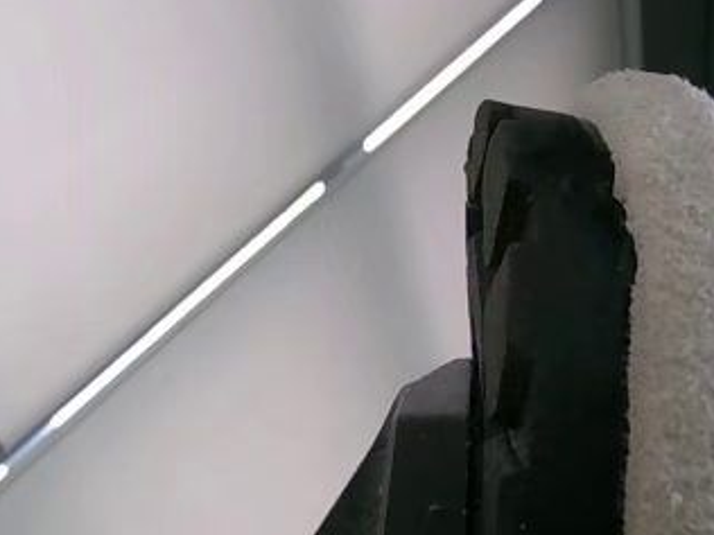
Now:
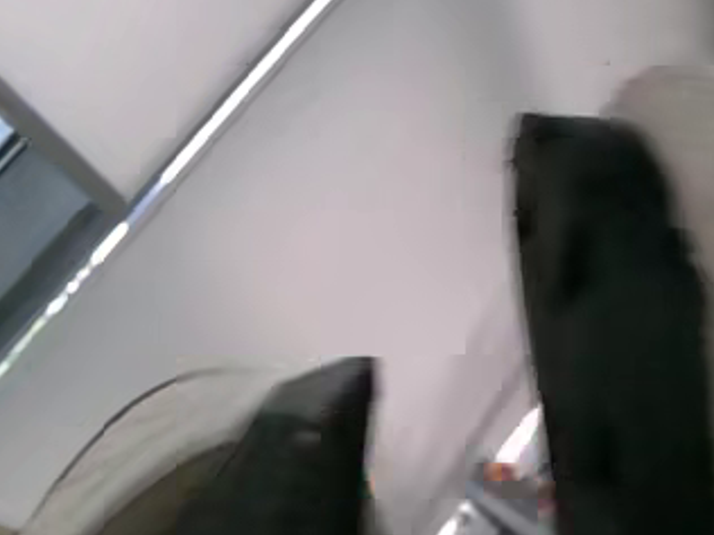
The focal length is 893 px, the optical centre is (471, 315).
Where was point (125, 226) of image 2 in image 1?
[5, 468]
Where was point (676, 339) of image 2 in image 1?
on the gripper
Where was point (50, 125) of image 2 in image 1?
out of view
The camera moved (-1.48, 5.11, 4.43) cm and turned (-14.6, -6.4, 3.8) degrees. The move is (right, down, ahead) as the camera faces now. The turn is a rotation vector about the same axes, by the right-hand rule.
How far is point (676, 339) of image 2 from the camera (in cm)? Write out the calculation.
In image 1: it moves with the camera, so can't triangulate
Depth by eye ≈ 6.3 cm
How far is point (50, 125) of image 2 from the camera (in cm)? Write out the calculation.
In image 1: out of view, so can't triangulate
Depth by eye ≈ 96.2 cm
